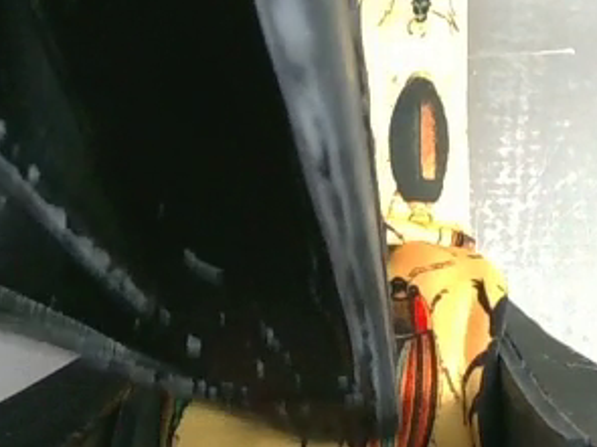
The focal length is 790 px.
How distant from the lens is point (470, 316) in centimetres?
10.3

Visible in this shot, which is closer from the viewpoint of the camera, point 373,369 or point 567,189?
point 373,369

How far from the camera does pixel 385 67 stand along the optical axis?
13.9 cm

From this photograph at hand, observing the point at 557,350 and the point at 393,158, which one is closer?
the point at 557,350

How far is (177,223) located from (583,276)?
0.10 meters

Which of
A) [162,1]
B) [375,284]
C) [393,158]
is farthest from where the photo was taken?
[393,158]

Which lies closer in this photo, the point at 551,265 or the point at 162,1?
the point at 162,1

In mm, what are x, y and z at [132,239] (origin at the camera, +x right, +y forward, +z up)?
(-16, 78, -2)

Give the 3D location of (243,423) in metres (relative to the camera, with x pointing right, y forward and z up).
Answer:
(-0.007, 0.100, -0.025)

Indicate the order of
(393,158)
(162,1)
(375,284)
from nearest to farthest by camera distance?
(162,1)
(375,284)
(393,158)

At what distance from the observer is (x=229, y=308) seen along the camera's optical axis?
8.5 centimetres

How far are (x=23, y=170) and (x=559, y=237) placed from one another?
0.358 ft

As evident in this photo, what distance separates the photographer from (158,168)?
71 mm

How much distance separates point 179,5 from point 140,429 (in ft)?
0.17

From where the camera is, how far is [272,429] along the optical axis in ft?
0.33

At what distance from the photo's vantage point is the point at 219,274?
0.267 ft

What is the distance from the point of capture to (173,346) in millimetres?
90

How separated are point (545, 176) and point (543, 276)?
0.76 inches

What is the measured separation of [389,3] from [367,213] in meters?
0.07

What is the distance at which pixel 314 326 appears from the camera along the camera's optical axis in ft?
0.28

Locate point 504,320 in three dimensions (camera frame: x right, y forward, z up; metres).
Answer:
(0.029, 0.111, -0.014)

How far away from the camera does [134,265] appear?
0.08 meters
